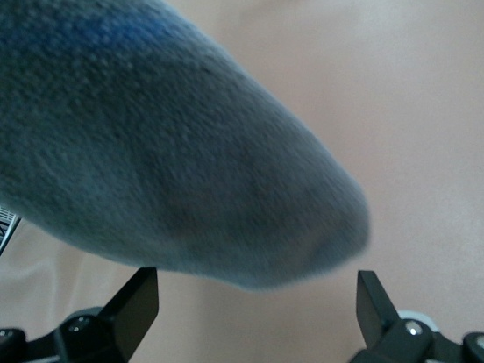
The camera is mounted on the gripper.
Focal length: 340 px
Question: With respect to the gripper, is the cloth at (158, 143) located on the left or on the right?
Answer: Left, judging by the image.

